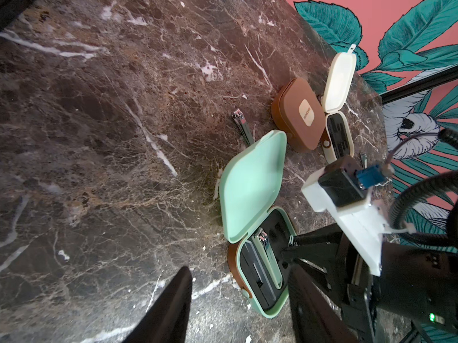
In screen terms, is the small clipper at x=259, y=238 up or down from the brown case at x=296, y=109? Format: JSON
Answer: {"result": "down"}
Moving 0.06 m along the pointing direction, do the gripper's fingertips overshoot the small clipper? Format: JSON
Answer: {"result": false}
Is the small clipper farther left than the robot hand? Format: JSON
Answer: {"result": false}
would sliding the gripper to the right take it further from the brown case at x=296, y=109? Format: JSON
Answer: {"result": false}
